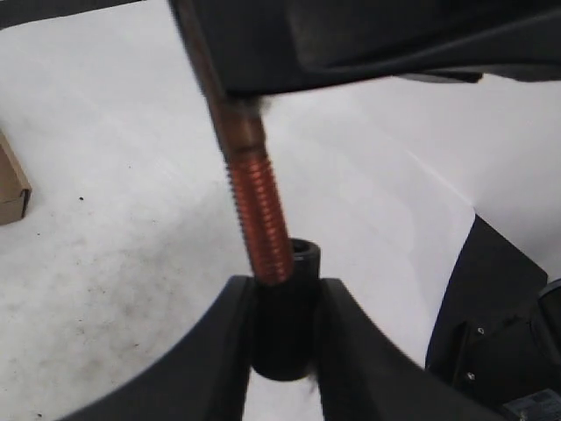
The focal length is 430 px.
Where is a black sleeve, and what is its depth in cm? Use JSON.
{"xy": [287, 345], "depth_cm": 11.0}
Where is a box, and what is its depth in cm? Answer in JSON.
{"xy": [10, 189], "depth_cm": 35.6}
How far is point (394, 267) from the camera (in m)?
0.534
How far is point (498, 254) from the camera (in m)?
0.658
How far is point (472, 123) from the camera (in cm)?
64.8
